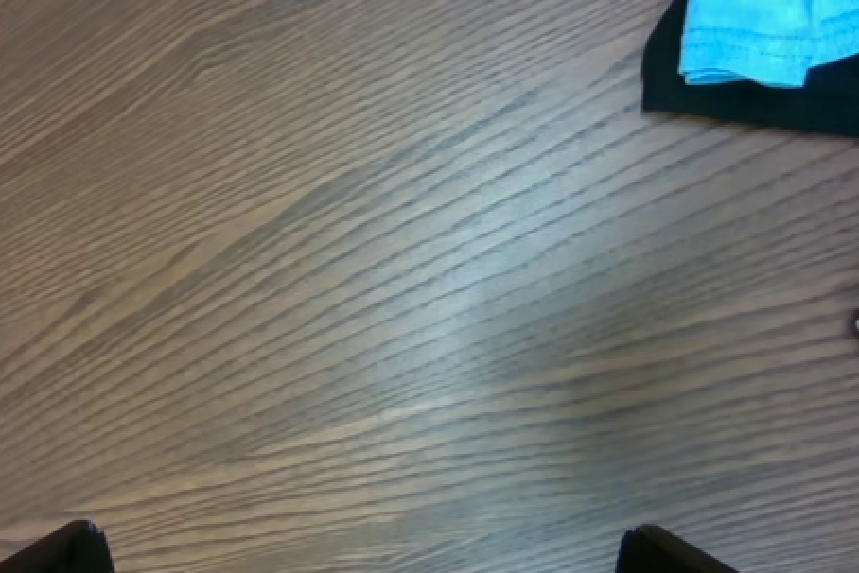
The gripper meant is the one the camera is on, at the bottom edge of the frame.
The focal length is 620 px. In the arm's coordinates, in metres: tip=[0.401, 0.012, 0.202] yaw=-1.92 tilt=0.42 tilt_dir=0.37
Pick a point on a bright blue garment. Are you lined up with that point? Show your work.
Bright blue garment: pixel (759, 38)
Where the gripper would land: (487, 356)
Offset right in the picture ≈ 0.100 m
Offset up in the picture ≈ 0.129 m
Picture right, in the arm's axes = (cos(yaw), sin(yaw)) = (cos(-1.92), sin(-1.92)) = (-0.342, -0.940)
Picture up, in the arm's axes = (-sin(yaw), cos(yaw)) = (0.940, -0.342)
Move = offset right × picture right + offset up × picture up = 0.100 × (-0.342, -0.940) + 0.129 × (0.940, -0.342) = (0.087, -0.138) m
Target = tip + move = (0.401, 0.012) + (0.087, -0.138) = (0.488, -0.126) m
Length of the move = √(0.087² + (-0.138)²) = 0.163 m
Lined up (within 0.02 m)? 0.163 ≥ 0.02, so no
